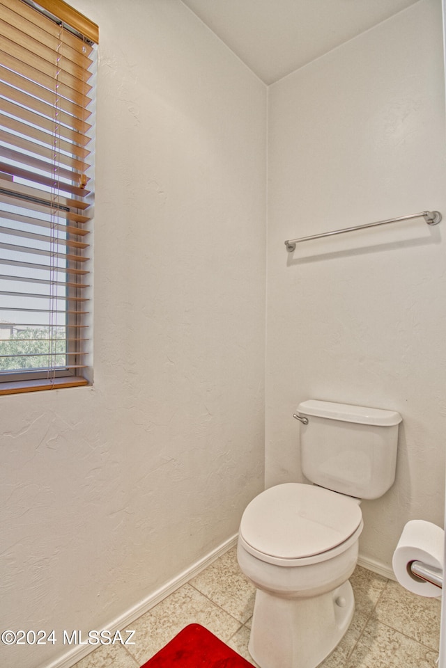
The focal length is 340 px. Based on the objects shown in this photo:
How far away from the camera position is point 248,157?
69.6 inches

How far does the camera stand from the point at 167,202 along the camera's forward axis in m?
1.36

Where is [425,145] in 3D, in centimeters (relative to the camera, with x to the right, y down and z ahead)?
(82, -76, 139)

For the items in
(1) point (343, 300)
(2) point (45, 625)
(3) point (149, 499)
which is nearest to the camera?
(2) point (45, 625)

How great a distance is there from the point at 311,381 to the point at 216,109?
135 centimetres

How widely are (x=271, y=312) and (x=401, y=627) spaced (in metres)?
1.37

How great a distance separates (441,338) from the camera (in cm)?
135

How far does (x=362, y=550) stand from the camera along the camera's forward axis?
5.10ft

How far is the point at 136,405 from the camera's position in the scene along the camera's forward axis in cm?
125

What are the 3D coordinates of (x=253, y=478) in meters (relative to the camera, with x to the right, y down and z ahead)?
(0.16, 0.75, 1.80)

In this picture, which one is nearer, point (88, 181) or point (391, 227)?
point (88, 181)

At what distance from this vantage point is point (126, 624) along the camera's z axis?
1.20 meters

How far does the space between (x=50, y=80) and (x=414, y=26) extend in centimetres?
145

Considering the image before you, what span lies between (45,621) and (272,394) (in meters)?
1.27

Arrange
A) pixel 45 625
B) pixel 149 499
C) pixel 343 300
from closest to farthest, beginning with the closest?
pixel 45 625, pixel 149 499, pixel 343 300

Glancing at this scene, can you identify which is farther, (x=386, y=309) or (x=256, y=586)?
(x=386, y=309)

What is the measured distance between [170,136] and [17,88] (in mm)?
549

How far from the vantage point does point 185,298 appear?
1429 mm

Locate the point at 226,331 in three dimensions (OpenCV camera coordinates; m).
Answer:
(0.02, -0.01, 1.64)

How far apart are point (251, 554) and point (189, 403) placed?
1.98 ft

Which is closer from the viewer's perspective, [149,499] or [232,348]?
[149,499]

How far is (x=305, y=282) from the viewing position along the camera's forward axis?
174 centimetres

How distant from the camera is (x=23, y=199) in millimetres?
1015
